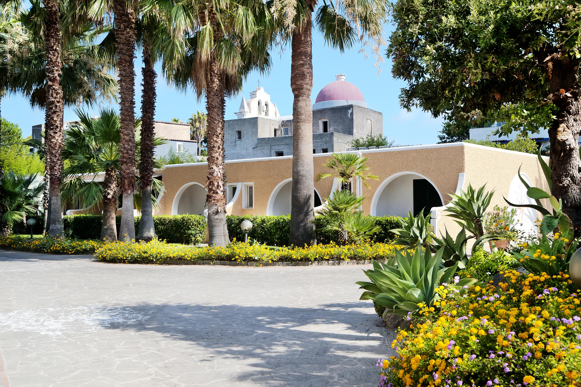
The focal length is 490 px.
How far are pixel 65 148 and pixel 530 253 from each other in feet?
61.7

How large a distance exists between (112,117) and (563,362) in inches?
710

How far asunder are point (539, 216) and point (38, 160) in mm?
36670

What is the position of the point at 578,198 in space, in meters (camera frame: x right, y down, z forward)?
(3.70, 0.07, 6.25)

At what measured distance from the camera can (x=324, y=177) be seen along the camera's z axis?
56.7 ft

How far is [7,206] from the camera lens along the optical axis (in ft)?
77.2

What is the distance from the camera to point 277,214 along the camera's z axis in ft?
76.9

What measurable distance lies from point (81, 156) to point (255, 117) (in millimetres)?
29578

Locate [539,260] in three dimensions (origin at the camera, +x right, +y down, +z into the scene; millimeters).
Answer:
(2706, 726, 5270)

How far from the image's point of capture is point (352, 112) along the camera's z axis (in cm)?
4500

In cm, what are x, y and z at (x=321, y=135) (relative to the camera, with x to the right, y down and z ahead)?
(266, -492, 4138)

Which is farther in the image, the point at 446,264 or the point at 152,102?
the point at 152,102

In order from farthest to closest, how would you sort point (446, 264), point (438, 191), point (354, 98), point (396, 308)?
point (354, 98)
point (438, 191)
point (446, 264)
point (396, 308)

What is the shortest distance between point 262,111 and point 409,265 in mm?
57122

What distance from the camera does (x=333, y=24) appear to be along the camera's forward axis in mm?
15656

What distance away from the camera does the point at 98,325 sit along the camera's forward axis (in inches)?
280

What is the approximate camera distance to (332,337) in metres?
6.21

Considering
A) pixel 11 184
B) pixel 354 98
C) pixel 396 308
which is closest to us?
pixel 396 308

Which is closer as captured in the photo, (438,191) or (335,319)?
(335,319)

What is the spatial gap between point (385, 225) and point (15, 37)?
1645 cm

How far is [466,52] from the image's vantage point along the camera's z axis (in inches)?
238

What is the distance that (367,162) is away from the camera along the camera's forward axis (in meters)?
18.8

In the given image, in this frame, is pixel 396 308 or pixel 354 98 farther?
pixel 354 98
